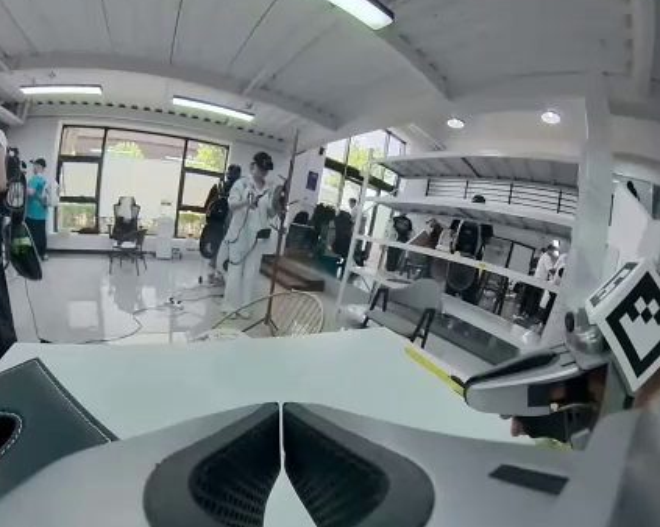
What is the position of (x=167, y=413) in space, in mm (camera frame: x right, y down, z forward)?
(-179, 171, 193)

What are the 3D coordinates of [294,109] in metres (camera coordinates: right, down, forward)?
(-0.462, -2.352, 3.278)

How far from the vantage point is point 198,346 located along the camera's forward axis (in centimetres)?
34.4

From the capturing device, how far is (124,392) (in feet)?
0.633

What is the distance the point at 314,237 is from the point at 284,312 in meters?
3.472

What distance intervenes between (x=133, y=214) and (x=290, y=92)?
336.7 centimetres

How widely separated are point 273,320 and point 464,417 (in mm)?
2262

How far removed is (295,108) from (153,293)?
329.8 centimetres

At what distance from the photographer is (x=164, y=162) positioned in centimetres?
384.6

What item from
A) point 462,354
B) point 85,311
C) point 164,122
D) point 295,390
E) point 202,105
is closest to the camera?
point 295,390

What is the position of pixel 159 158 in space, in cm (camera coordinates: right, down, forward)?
(-325.6, -221.8, 376.8)

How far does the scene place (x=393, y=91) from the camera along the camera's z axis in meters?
2.712

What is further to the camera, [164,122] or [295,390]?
[164,122]

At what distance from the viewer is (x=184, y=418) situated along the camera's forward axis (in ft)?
0.645

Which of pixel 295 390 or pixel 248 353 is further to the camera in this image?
pixel 248 353

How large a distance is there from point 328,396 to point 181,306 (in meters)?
2.348

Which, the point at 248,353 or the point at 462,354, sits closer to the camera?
the point at 248,353

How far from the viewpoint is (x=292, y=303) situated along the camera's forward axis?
10.033ft

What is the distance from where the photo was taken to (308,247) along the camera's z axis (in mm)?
5928

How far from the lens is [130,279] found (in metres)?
2.413

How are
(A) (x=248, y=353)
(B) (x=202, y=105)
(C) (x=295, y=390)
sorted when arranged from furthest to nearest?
(B) (x=202, y=105) > (A) (x=248, y=353) > (C) (x=295, y=390)

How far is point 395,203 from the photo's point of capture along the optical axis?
239.9 cm

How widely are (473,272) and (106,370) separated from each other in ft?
10.500
